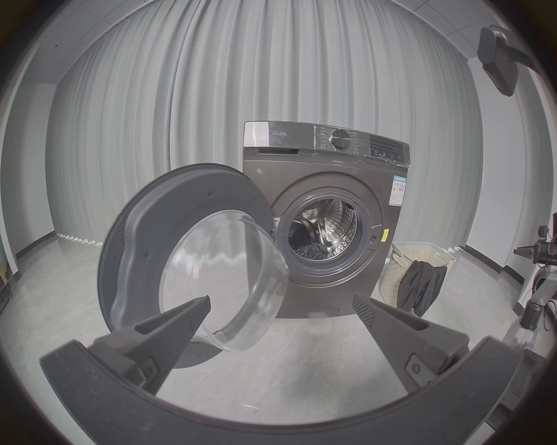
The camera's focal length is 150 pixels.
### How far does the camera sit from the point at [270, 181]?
The camera is 47.5 cm from the point at [270, 181].

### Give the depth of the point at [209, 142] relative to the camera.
89.8 cm or so.

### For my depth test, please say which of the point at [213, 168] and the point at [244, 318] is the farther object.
The point at [244, 318].

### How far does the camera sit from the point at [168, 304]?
Roughly 18.5 cm from the viewpoint.

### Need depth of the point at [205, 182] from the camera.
It's 22.4 cm away.

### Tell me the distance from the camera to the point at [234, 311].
Close to 36.4 cm.

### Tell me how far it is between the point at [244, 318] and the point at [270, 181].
Best guess: 41.9 cm.

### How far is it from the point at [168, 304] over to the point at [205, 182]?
About 20.4 cm apart.

